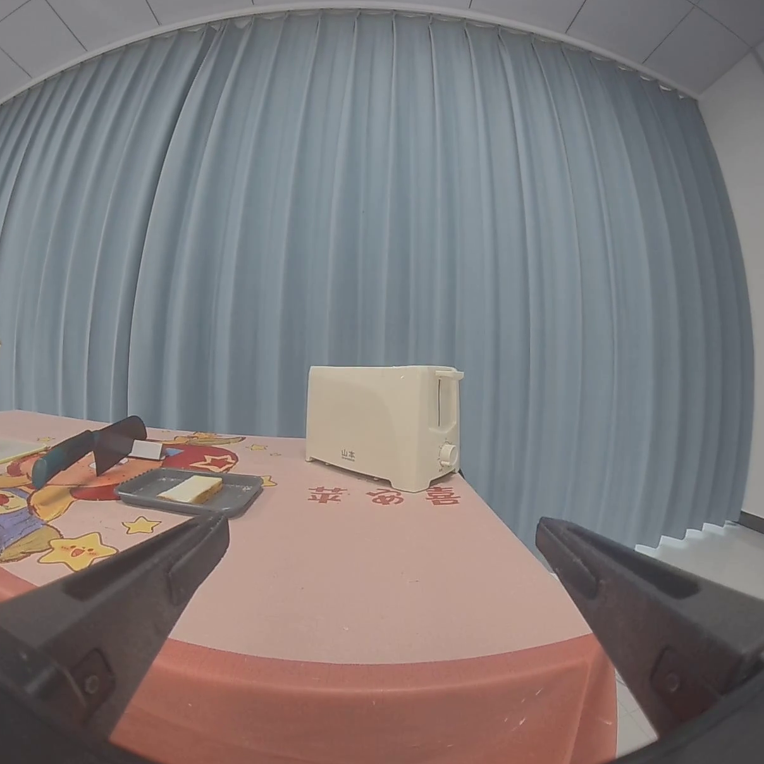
**Question:** narrower than 300 millimetres, the cream toaster?
**Answer:** Yes

**Question:** What size is the cream toaster along its longest edge? Measure in mm. Leave out the unit.
**Answer:** 238

